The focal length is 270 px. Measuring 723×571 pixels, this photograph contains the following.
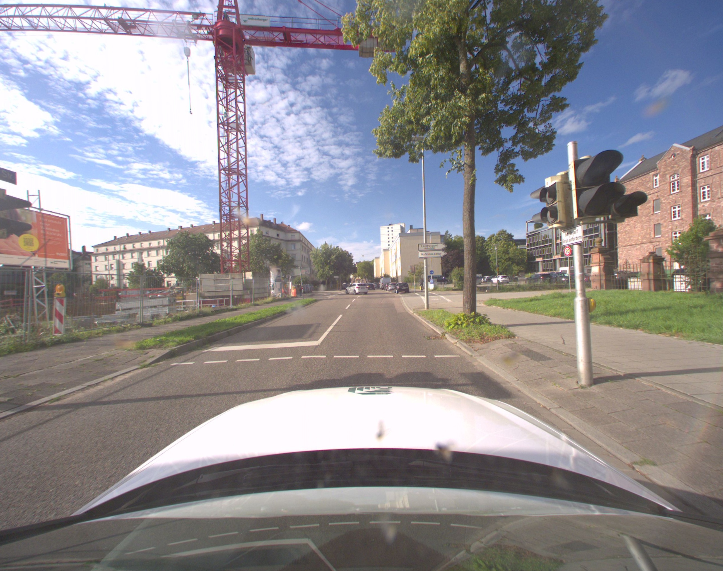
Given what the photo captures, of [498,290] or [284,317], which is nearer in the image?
[284,317]

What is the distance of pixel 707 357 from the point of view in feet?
13.7

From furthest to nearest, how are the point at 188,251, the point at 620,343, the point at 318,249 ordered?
the point at 318,249
the point at 188,251
the point at 620,343

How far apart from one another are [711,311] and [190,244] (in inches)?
1891

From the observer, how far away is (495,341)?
6199 mm

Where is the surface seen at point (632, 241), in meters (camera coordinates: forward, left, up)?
(47.14, -46.27, 7.30)

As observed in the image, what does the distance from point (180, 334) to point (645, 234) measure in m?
64.1

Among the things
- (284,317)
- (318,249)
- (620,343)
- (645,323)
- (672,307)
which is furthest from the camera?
(318,249)

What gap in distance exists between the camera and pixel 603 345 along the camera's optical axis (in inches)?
205

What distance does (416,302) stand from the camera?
710 inches

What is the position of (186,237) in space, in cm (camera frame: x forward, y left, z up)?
(4091, 2718, 691)

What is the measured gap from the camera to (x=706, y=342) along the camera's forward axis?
5030 millimetres

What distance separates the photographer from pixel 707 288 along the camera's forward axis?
39.8 feet

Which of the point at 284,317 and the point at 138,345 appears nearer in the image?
the point at 138,345

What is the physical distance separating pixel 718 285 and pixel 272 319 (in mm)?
19792

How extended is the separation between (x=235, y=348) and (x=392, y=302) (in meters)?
13.2

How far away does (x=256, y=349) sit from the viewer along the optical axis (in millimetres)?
6758

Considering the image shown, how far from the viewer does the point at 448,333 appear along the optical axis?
756 centimetres

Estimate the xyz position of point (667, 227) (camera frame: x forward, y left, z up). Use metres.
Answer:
(40.70, -45.30, 8.30)

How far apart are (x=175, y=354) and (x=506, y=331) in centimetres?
824

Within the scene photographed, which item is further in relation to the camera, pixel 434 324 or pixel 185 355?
pixel 434 324

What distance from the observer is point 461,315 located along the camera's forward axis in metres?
7.89

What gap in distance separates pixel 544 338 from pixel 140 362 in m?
9.03
